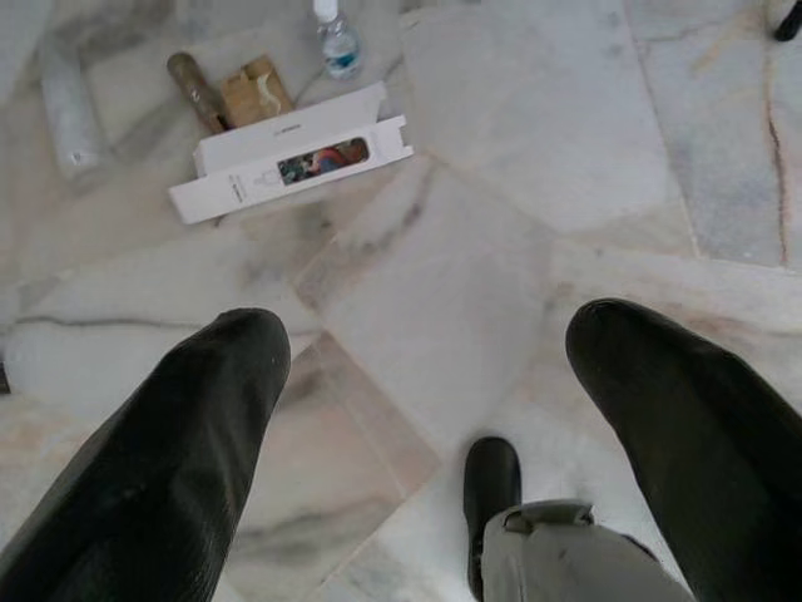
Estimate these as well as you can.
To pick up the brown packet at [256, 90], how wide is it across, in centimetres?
Best guess: 9.3 centimetres.
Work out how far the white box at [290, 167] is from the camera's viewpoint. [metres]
The depth is 0.709 metres.
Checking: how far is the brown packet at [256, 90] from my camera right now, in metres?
The brown packet at [256, 90] sits about 0.746 metres away.
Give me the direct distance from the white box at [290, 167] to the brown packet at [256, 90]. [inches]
Best guess: 5.6 inches.
